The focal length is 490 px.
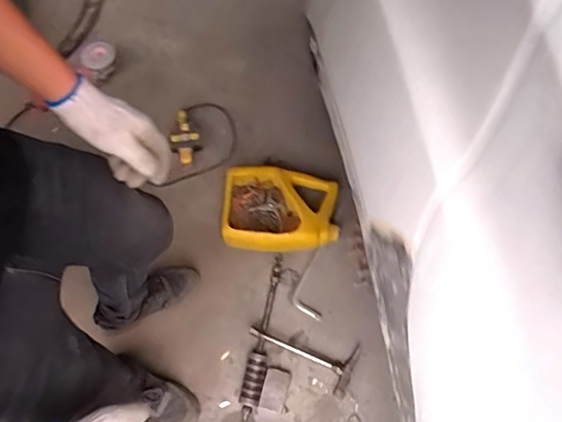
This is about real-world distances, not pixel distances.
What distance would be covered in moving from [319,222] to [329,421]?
1.533ft

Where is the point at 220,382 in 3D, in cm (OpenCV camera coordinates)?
(-14.4, 40.7, 116.8)

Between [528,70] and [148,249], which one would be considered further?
[148,249]

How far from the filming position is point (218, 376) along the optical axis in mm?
1173

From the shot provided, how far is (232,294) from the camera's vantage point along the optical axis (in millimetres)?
1237

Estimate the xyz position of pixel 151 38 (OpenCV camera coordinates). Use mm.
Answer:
(-416, -555, 1589)

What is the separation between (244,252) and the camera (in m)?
1.286

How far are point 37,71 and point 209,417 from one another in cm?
89.3

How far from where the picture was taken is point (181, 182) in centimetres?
135.7

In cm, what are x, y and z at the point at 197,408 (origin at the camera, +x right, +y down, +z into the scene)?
(-19.3, 46.1, 114.9)

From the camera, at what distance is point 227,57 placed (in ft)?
4.949

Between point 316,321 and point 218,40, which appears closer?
point 316,321

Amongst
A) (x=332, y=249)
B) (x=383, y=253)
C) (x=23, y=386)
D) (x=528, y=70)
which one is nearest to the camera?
(x=528, y=70)

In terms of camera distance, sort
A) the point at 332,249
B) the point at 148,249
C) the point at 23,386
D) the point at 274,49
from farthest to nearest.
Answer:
the point at 274,49 → the point at 332,249 → the point at 148,249 → the point at 23,386

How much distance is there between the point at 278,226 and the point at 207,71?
573 mm

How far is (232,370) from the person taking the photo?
46.20 inches

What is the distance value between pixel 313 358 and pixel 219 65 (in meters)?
0.910

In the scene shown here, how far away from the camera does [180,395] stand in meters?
1.119

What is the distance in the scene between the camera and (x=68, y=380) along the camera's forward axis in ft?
2.169

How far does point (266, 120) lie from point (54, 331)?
0.983 meters

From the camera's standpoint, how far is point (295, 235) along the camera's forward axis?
1211mm

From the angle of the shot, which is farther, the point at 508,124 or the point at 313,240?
the point at 313,240

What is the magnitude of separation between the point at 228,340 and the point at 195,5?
3.284 feet
